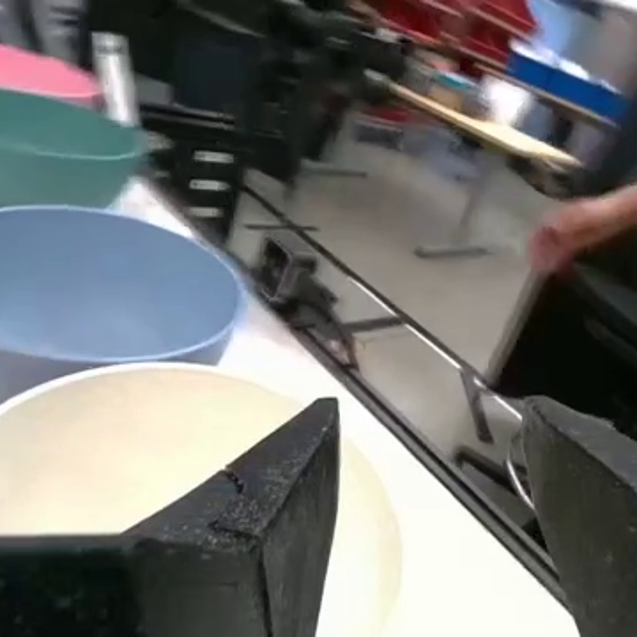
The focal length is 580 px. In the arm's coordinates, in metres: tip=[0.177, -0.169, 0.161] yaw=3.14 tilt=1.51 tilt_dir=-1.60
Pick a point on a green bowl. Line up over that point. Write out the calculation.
Green bowl: pixel (11, 151)
Where the gripper would land: below the picture
Gap right in the picture: about -0.252 m
Gap up in the picture: about 0.314 m
Picture right, in the arm's axes = (cos(yaw), sin(yaw)) = (cos(3.14), sin(3.14)) = (-1.000, 0.002)
Picture up, in the arm's axes = (-sin(yaw), cos(yaw)) = (-0.002, -1.000)
Move = gap right * picture right + gap up * picture up = -0.252 * (-1.000, 0.002) + 0.314 * (-0.002, -1.000) = (0.251, -0.315) m
Target = tip + move = (0.177, -0.169) + (0.251, -0.315) = (0.428, -0.484) m
Distance to move = sqrt(0.251^2 + (-0.315)^2) = 0.403 m
Lined up before moving (within 0.02 m)? 0.403 >= 0.02, so no
